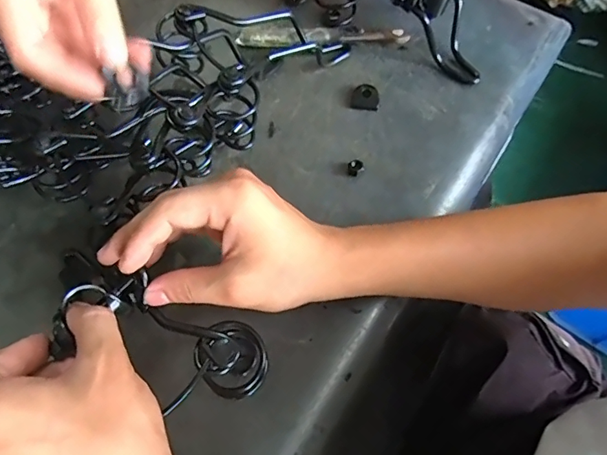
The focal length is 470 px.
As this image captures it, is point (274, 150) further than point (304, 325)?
Yes

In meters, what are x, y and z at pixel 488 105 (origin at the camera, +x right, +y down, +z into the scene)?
(0.171, -0.113, 0.457)

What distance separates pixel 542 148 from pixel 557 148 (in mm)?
36

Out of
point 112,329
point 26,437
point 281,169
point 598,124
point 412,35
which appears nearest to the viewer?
point 26,437

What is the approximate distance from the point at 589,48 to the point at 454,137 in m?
1.35

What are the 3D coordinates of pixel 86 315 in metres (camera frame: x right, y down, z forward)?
(-0.121, 0.049, 0.256)

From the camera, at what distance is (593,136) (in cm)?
133.9

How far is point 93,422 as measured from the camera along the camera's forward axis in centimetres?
21.0

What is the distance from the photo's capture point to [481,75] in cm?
46.8

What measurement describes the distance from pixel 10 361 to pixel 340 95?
0.35 metres

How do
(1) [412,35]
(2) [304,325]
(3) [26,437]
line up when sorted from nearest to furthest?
(3) [26,437]
(2) [304,325]
(1) [412,35]

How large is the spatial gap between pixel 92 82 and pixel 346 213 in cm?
22.0

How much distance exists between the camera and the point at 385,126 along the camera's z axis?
1.459 ft

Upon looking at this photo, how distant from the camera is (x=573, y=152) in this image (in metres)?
1.37

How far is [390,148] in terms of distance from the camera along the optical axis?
43.2 cm

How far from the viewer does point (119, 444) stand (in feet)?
0.69

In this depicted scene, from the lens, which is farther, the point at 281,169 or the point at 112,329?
the point at 281,169

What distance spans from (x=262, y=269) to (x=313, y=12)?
1.142 feet

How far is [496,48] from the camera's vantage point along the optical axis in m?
0.49

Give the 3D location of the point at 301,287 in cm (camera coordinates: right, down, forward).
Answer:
(-0.2, 3.6, 28.6)

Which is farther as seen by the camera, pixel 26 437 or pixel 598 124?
pixel 598 124

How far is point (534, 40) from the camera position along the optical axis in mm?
494

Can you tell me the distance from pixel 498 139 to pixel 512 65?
85 mm
